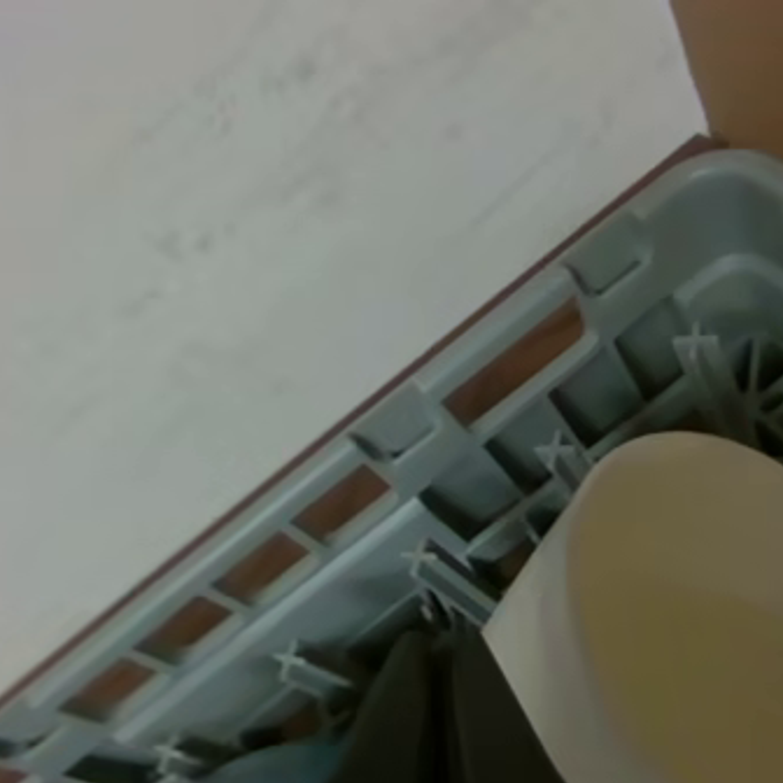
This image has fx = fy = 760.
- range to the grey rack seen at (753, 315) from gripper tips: 259 millimeters.
